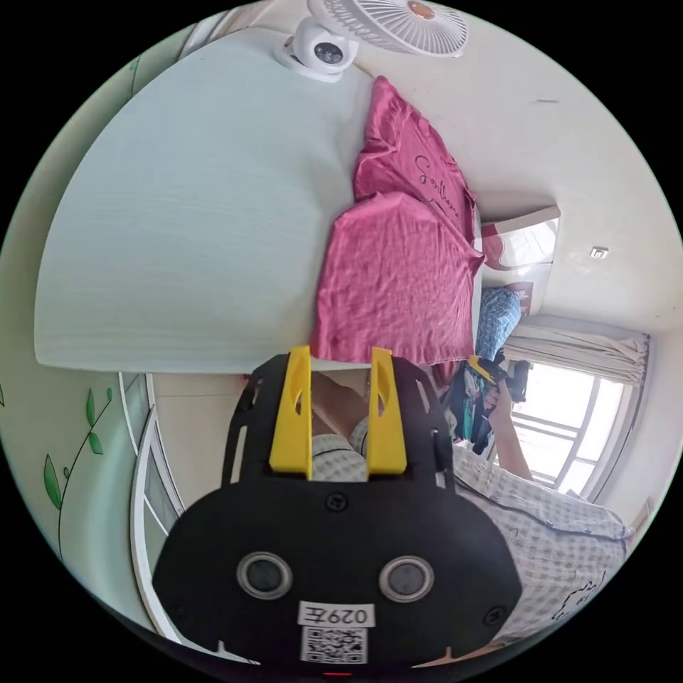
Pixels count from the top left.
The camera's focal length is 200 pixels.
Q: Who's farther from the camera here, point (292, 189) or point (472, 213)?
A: point (472, 213)
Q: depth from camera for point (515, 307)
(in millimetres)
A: 1052
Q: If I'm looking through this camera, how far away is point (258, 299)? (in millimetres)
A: 193
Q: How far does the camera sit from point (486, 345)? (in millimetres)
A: 1210
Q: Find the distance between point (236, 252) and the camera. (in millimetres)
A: 169
